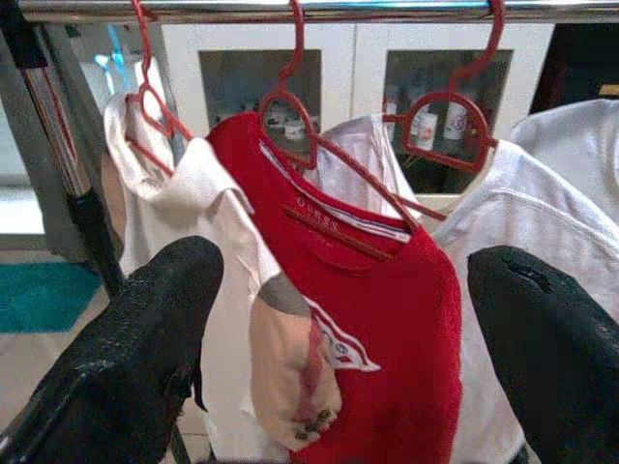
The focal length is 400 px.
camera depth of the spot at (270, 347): 27.8 centimetres
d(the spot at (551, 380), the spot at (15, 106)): 130.7 centimetres
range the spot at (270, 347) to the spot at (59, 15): 29.9 centimetres
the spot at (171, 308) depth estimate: 7.1 centimetres
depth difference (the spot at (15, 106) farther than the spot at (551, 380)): 95.3 centimetres
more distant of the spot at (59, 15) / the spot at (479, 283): The spot at (59, 15)
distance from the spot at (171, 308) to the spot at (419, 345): 27.9 centimetres
